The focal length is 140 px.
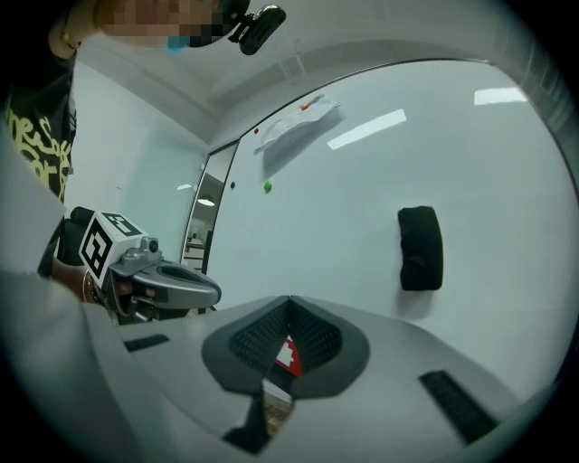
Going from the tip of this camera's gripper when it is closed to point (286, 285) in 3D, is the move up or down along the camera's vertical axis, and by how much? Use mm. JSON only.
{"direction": "down", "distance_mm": 64}

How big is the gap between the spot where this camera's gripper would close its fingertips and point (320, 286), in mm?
140

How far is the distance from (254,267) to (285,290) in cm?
11.5

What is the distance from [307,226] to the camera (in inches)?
11.02

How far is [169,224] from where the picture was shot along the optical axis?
128.1cm

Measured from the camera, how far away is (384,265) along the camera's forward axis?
0.171 meters

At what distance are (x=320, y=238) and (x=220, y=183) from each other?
6.664 ft

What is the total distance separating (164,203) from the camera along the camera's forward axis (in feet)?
4.075

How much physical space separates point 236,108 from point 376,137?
271.2cm

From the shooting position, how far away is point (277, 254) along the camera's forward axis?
1.003 ft

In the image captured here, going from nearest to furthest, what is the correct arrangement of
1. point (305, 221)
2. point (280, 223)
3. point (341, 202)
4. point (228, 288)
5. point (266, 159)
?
point (341, 202) < point (305, 221) < point (280, 223) < point (228, 288) < point (266, 159)

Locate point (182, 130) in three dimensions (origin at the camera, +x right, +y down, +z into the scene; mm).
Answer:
(-1482, -1358, 1370)

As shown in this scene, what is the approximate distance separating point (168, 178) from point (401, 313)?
208.5 centimetres

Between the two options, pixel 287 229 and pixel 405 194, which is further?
pixel 287 229

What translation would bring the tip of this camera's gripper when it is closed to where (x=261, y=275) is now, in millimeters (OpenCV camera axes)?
(-57, 61, 208)

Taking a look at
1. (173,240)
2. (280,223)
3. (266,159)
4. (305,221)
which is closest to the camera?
(305,221)

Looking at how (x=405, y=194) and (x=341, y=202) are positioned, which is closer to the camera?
(x=405, y=194)

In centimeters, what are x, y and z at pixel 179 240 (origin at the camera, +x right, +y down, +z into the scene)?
(-127.6, 15.4, 134.8)

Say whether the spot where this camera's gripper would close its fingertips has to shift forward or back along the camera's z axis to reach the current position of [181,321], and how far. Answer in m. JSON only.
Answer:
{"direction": "back", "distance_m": 0.057}

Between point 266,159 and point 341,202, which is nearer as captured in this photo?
point 341,202

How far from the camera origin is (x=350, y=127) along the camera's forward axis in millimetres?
288

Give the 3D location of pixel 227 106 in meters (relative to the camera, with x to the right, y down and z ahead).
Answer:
(-1.164, -2.324, 1.957)

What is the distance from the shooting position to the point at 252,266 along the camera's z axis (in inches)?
13.54

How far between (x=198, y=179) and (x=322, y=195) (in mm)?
1947

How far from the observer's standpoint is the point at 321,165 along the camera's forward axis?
308 millimetres

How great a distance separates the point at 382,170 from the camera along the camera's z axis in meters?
0.212

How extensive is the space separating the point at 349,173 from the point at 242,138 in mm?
889
